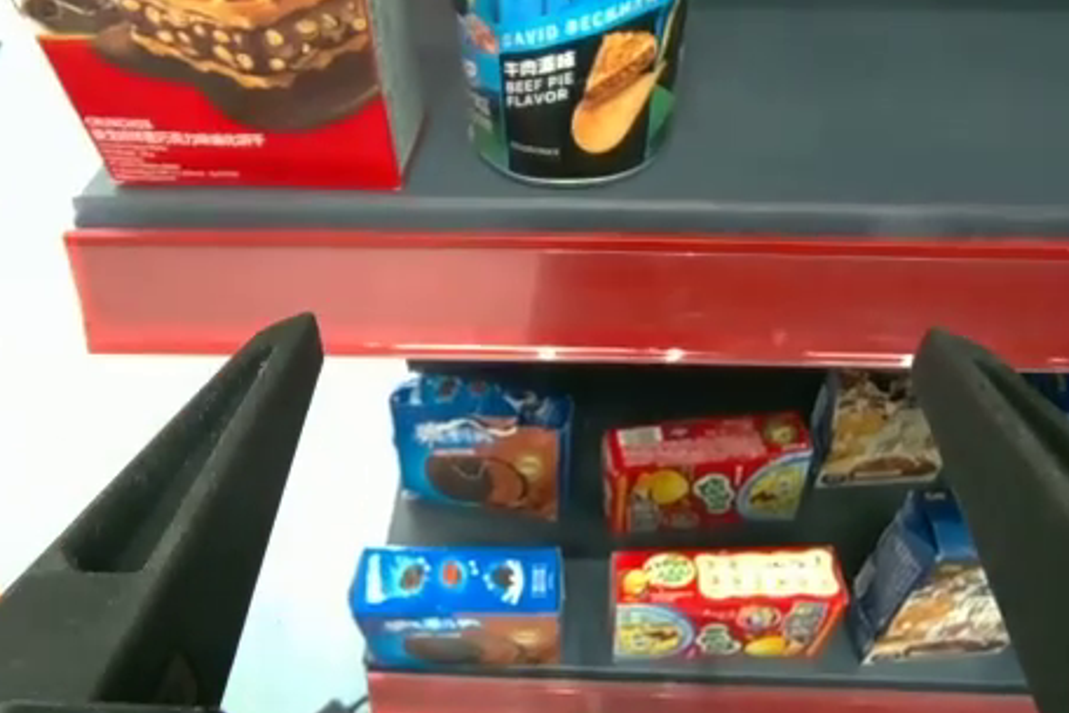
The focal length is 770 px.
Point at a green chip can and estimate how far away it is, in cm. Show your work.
Position in the image: (566, 66)
Opposite edges: (467, 72), (671, 72)
Size in pixels = 671 - 467 = 204 px
Physical size: about 5.8 cm
Distance = focal length * physical size / size in pixels = 770 * 5.8 / 204 = 21.9 cm
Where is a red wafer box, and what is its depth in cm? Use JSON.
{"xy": [216, 66], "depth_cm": 20.5}
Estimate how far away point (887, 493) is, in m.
0.598
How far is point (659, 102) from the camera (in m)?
0.224
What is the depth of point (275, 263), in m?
0.229
